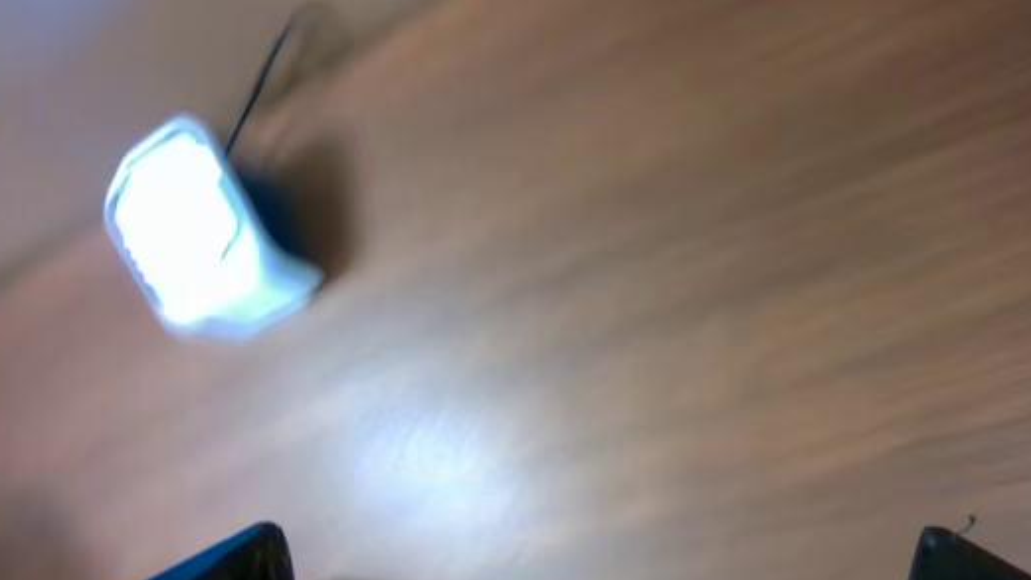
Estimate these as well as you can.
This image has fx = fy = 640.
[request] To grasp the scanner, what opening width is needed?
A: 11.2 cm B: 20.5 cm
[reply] A
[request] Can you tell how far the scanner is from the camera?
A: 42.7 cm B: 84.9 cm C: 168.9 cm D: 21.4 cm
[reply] A
